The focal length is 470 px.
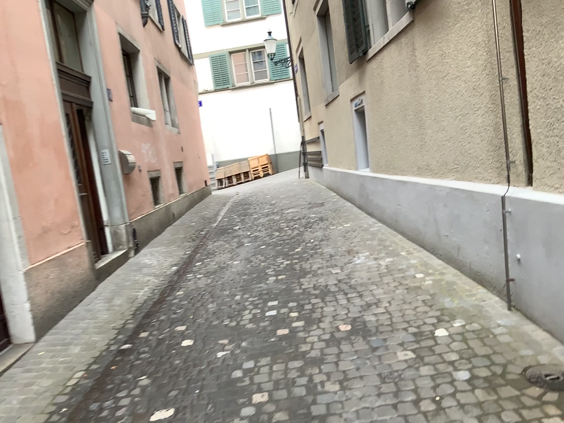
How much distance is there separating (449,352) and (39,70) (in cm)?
420

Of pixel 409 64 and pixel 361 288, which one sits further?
pixel 409 64

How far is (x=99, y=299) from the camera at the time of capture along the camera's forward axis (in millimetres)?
4730

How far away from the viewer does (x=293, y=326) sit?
350 centimetres

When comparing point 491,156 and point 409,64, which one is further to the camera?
point 409,64

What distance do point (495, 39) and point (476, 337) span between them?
1938 mm

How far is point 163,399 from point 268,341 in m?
0.83

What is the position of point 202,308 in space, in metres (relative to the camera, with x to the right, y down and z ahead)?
(-0.67, 0.86, 4.19)

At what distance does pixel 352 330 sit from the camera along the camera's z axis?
3260 millimetres

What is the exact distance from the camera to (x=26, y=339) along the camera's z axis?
3707 mm

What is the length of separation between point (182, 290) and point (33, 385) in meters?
1.81

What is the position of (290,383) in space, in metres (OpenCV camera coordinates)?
(0.08, 0.99, 2.71)

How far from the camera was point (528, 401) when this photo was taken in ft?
7.36

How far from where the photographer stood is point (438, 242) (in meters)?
4.75

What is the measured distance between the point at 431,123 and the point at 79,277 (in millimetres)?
3603

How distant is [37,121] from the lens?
4.30 meters

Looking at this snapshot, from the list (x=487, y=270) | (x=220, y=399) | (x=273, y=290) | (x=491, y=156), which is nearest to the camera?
(x=220, y=399)

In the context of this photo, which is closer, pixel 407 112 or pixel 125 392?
pixel 125 392

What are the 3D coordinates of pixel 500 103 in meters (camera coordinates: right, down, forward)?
(1.51, -0.73, 3.18)

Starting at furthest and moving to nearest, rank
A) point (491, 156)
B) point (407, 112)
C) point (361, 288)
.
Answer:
point (407, 112)
point (361, 288)
point (491, 156)

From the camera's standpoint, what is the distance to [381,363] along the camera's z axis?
2.77m

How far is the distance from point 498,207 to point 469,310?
30.7 inches

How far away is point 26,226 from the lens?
3.93 m
